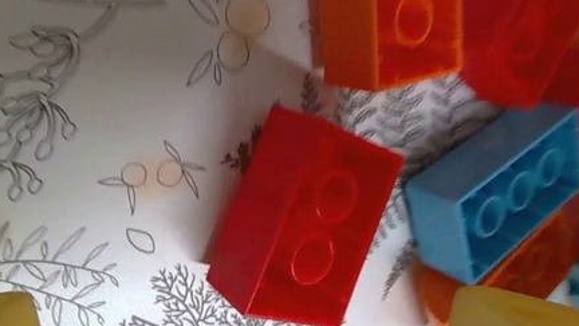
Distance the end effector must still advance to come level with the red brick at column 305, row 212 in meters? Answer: around 0.032 meters
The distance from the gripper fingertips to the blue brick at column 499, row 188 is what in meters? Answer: around 0.108 meters
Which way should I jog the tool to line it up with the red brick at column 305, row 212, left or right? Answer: right
